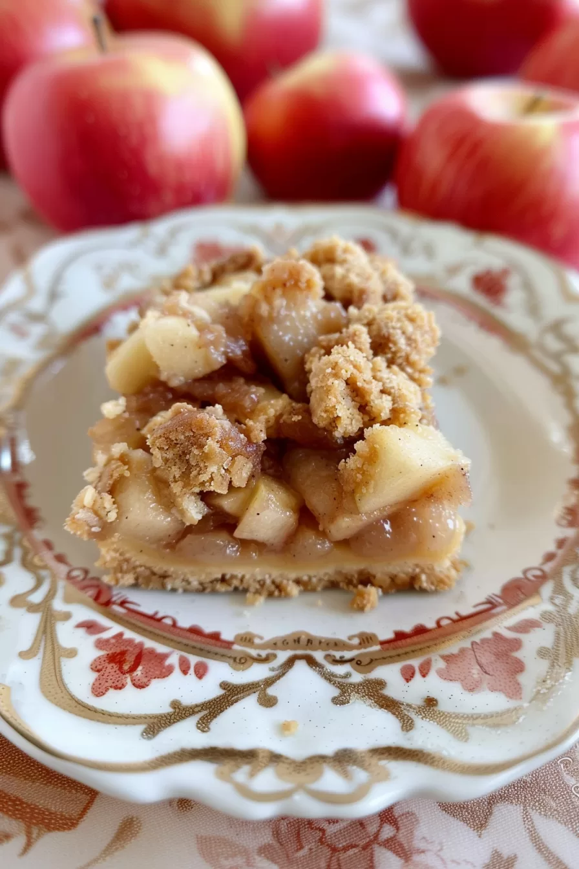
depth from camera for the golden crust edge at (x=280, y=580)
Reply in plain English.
The range from the camera to the golden crust edge at (x=280, y=580) is 229 millimetres.
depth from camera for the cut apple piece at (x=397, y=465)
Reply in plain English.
The range from the camera to the cut apple piece at (x=397, y=465) is 214 millimetres.
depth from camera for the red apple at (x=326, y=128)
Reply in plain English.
The range from the camera to the red apple at (x=326, y=128) is 347 millimetres.
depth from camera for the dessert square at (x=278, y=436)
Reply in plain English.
The range from the camera to the dessert square at (x=278, y=436) is 228 millimetres.
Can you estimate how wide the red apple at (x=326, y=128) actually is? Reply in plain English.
A gripper closing on the red apple at (x=326, y=128) needs an opening of about 62 millimetres.
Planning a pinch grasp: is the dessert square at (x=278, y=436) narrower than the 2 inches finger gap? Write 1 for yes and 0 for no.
0
